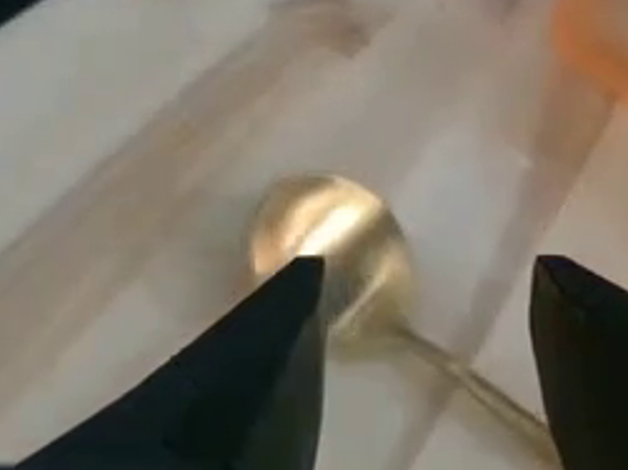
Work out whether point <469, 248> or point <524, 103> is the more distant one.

point <524, 103>

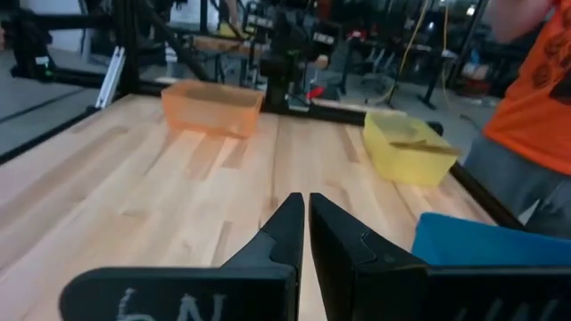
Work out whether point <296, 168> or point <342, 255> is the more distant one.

point <296, 168>

